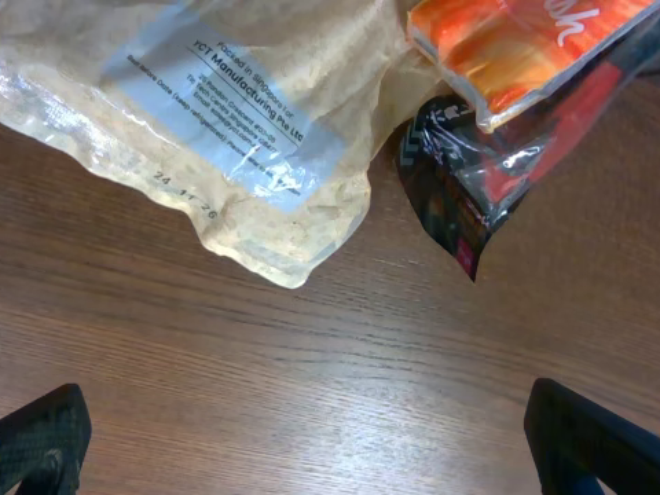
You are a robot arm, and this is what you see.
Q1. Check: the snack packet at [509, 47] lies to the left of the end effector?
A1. Nope

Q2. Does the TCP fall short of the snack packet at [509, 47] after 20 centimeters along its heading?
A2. Nope

